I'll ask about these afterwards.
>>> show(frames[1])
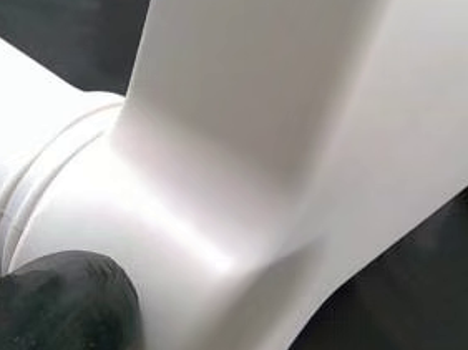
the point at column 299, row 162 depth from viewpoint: 99 mm
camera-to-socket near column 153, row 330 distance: 107 mm
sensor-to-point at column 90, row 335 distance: 84 mm
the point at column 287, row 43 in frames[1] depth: 92 mm
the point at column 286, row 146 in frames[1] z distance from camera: 98 mm
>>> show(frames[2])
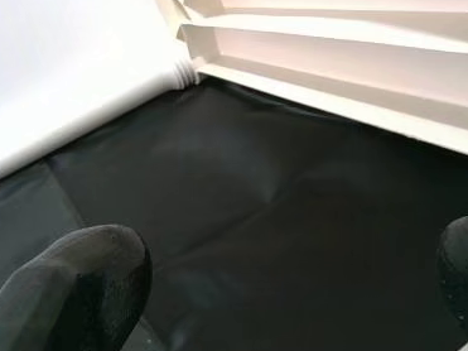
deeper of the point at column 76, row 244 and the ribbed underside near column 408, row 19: The ribbed underside near column 408, row 19
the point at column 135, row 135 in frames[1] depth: 112 mm
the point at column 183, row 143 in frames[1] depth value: 106 mm
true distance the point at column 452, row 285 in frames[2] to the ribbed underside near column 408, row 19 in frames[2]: 240 mm
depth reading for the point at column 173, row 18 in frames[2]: 607 mm
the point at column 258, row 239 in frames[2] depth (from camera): 306 mm
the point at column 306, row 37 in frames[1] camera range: 91 mm
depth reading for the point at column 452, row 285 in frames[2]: 92 mm
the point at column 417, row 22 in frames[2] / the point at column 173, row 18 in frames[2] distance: 374 mm
